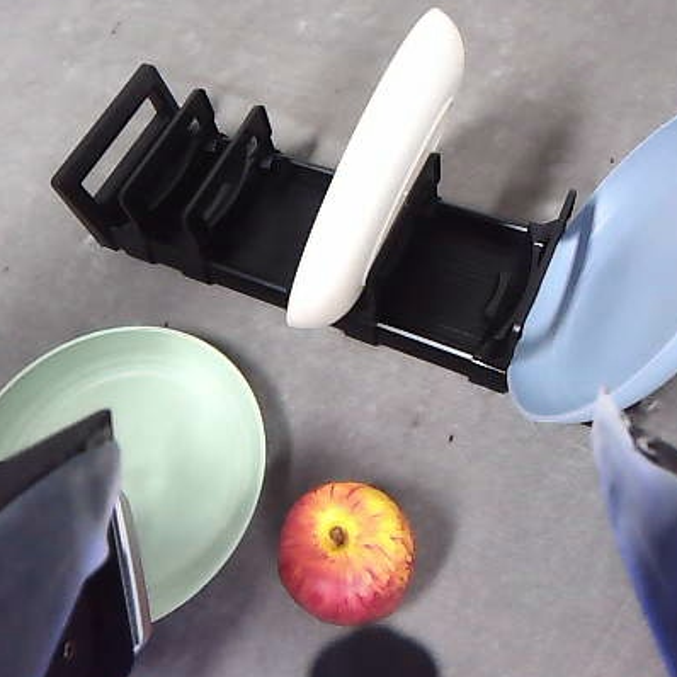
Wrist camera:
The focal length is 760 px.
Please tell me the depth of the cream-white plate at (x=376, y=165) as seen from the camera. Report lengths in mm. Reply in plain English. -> The estimated depth of the cream-white plate at (x=376, y=165) from the camera is 356 mm.
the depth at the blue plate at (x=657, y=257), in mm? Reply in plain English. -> Measured from the camera, the blue plate at (x=657, y=257) is 418 mm away.
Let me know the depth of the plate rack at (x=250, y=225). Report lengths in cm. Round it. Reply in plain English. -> The range from the camera to the plate rack at (x=250, y=225) is 57 cm.
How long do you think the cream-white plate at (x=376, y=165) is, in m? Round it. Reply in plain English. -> In real life, the cream-white plate at (x=376, y=165) is about 0.18 m long.
